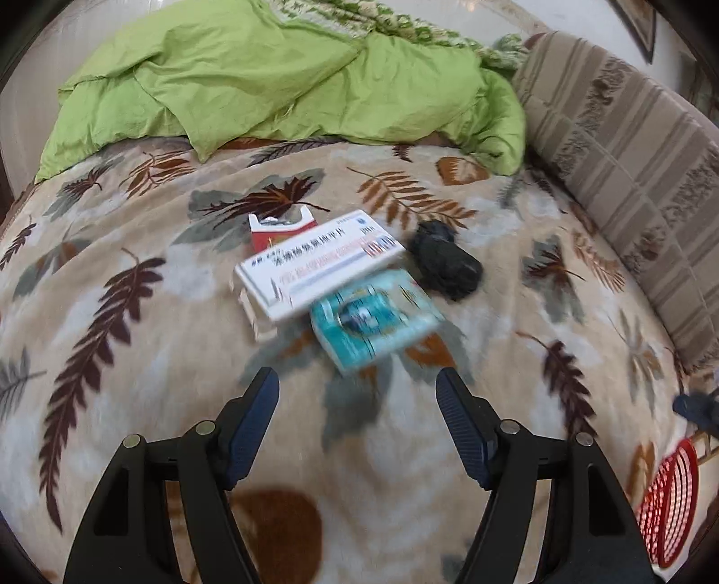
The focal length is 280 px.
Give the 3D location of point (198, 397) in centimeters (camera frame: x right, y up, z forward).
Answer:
(-9.3, -5.8, 13.5)

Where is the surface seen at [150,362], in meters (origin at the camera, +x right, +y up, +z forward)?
(-0.134, -0.041, 0.138)

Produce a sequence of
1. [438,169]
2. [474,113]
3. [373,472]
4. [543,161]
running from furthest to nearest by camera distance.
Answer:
[543,161]
[474,113]
[438,169]
[373,472]

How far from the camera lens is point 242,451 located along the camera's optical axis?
7.2 cm

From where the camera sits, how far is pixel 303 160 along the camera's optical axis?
33.5cm

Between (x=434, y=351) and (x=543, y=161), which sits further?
(x=543, y=161)

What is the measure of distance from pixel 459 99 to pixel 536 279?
0.400 metres

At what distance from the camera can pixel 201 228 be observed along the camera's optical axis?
0.219 metres

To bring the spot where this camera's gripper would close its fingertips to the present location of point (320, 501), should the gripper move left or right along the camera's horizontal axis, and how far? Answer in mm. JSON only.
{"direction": "left", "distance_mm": 19}

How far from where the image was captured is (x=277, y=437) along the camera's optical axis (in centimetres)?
13.2

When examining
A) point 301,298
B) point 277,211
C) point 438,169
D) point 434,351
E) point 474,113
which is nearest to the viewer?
point 301,298

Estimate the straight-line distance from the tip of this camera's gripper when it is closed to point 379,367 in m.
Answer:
0.046

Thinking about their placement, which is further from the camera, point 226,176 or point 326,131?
point 326,131

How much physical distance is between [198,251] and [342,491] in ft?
0.675

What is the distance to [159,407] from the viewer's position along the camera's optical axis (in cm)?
12.3

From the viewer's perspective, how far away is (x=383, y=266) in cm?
19.3

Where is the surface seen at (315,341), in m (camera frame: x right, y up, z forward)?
(-0.028, -0.027, 0.176)

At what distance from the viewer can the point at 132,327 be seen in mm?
147

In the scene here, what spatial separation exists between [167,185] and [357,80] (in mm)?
365

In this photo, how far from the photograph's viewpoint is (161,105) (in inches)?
9.80

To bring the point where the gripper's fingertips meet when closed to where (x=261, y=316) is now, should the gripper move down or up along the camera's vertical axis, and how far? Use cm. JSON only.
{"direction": "up", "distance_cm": 2.5}

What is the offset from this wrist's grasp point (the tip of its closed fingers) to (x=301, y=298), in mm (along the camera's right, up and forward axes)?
(-32, 35, 24)

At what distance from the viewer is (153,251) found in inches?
7.51

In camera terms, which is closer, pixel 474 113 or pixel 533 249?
pixel 533 249

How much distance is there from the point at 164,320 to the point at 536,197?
1.929 ft

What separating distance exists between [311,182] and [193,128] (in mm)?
202

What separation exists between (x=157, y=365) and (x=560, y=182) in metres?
0.846
